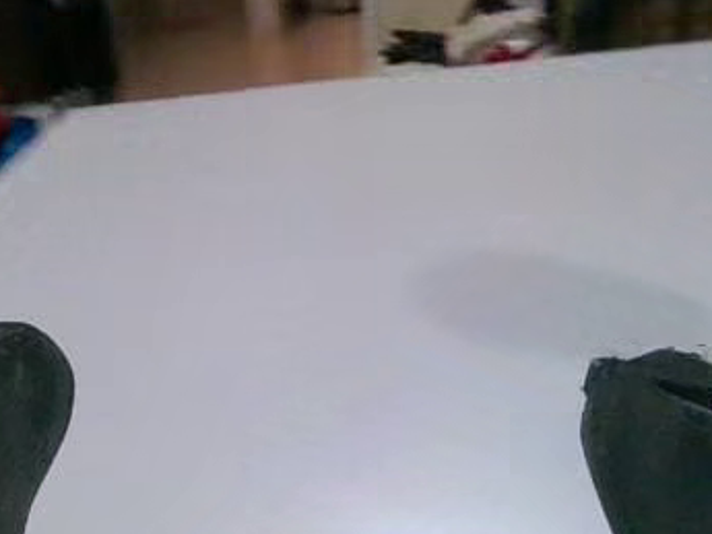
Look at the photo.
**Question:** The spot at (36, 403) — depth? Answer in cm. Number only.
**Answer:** 8.9

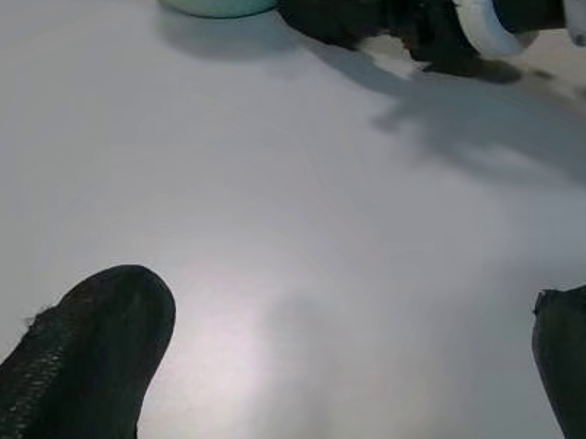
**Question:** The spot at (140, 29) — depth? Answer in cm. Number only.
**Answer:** 29.8

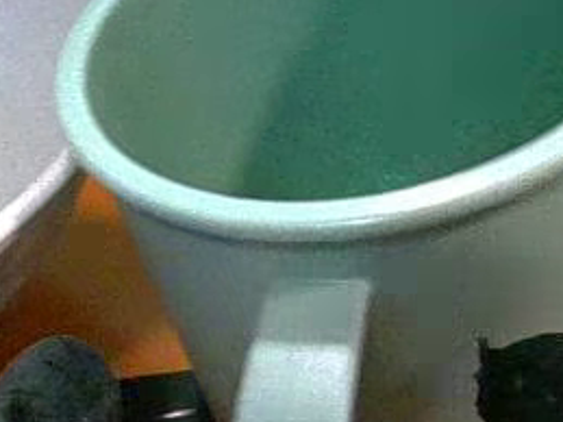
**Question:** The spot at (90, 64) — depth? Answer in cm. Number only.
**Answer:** 13.6

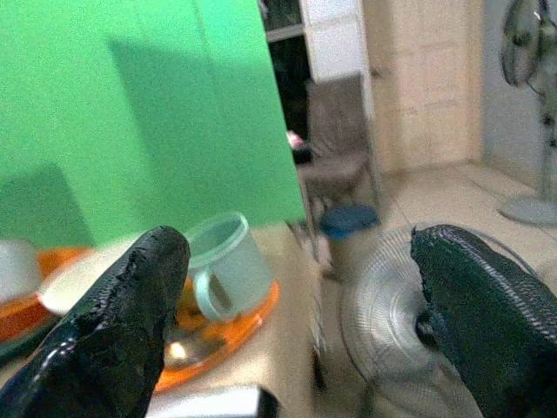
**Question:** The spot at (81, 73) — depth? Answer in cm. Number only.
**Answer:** 52.9

